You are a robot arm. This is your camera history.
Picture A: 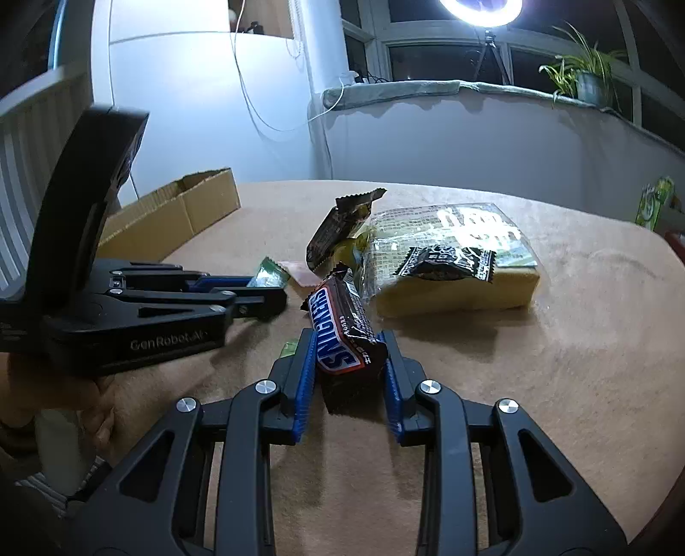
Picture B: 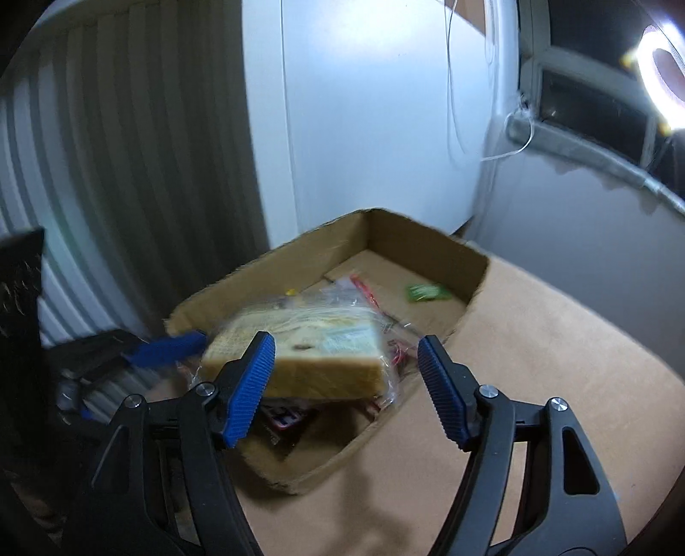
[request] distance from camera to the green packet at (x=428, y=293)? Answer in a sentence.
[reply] It's roughly 10 inches from the lens.
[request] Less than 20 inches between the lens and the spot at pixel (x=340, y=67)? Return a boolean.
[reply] true
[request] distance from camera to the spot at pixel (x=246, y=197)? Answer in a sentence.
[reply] The spot at pixel (x=246, y=197) sits about 9 inches away.
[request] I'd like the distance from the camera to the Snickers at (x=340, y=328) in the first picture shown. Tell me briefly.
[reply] Looks like 4 inches.
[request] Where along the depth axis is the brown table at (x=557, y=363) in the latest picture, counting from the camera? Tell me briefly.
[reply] 7 inches or so.
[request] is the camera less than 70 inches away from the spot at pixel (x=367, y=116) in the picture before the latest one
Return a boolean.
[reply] true
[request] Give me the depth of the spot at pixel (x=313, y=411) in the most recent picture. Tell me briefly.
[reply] Close to 6 inches.
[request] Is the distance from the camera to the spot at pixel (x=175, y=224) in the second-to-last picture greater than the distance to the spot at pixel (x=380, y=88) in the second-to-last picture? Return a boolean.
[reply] false
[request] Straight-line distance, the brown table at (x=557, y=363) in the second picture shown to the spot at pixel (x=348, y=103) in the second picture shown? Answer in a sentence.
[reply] The distance is about 12 inches.
